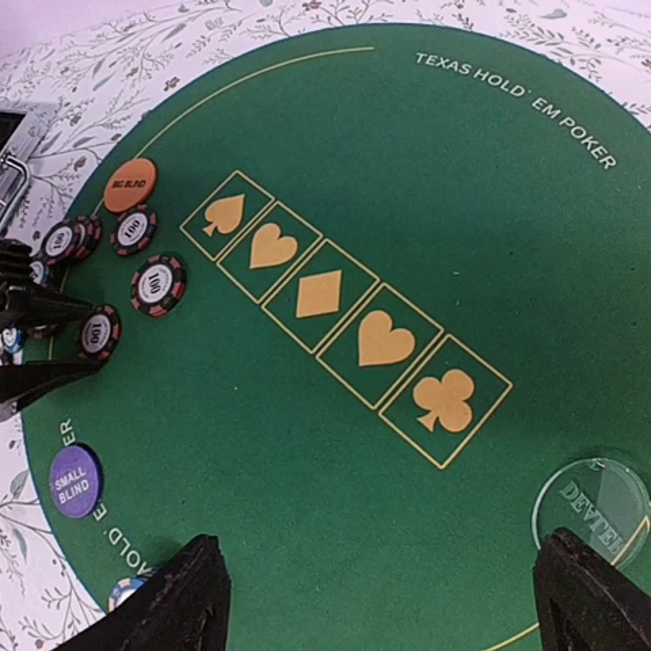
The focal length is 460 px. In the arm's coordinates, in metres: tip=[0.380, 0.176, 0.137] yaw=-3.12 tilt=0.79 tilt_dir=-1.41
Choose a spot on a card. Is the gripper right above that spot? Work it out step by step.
Card: pixel (452, 393)
Spot straight below the gripper: (417, 516)
Error right in the image ≈ 0.019 m
Error up in the image ≈ 0.060 m
Image right, in the arm's axes = (cos(yaw), sin(yaw)) = (cos(-3.12), sin(-3.12)) = (-1.000, -0.022)
Image up, in the arm's axes = (-sin(yaw), cos(yaw)) = (0.022, -1.000)
Move = error right · image right + error up · image up = 0.019 · (-1.000, -0.022) + 0.060 · (0.022, -1.000) = (-0.018, -0.060) m
New position = tip + move = (0.380, 0.176) + (-0.018, -0.060) = (0.362, 0.116) m
Length of the move = √((-0.018)² + (-0.060)²) = 0.063 m
Lined up (within 0.02 m)? 0.063 ≥ 0.02, so no
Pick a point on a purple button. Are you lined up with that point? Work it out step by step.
Purple button: pixel (76, 475)
Spot straight below the gripper: (417, 516)
Error right in the image ≈ -0.211 m
Error up in the image ≈ 0.011 m
Image right, in the arm's axes = (cos(yaw), sin(yaw)) = (cos(-3.12), sin(-3.12)) = (-1.000, -0.022)
Image up, in the arm's axes = (-sin(yaw), cos(yaw)) = (0.022, -1.000)
Move = error right · image right + error up · image up = -0.211 · (-1.000, -0.022) + 0.011 · (0.022, -1.000) = (0.211, -0.006) m
New position = tip + move = (0.380, 0.176) + (0.211, -0.006) = (0.591, 0.170) m
Length of the move = √(0.211² + (-0.006)²) = 0.211 m
Lined up (within 0.02 m)? 0.211 ≥ 0.02, so no
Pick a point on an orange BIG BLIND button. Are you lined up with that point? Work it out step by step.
Orange BIG BLIND button: pixel (133, 182)
Spot straight below the gripper: (417, 516)
Error right in the image ≈ -0.199 m
Error up in the image ≈ 0.223 m
Image right, in the arm's axes = (cos(yaw), sin(yaw)) = (cos(-3.12), sin(-3.12)) = (-1.000, -0.022)
Image up, in the arm's axes = (-sin(yaw), cos(yaw)) = (0.022, -1.000)
Move = error right · image right + error up · image up = -0.199 · (-1.000, -0.022) + 0.223 · (0.022, -1.000) = (0.204, -0.219) m
New position = tip + move = (0.380, 0.176) + (0.204, -0.219) = (0.584, -0.043) m
Length of the move = √(0.204² + (-0.219)²) = 0.299 m
Lined up (within 0.02 m)? 0.299 ≥ 0.02, so no
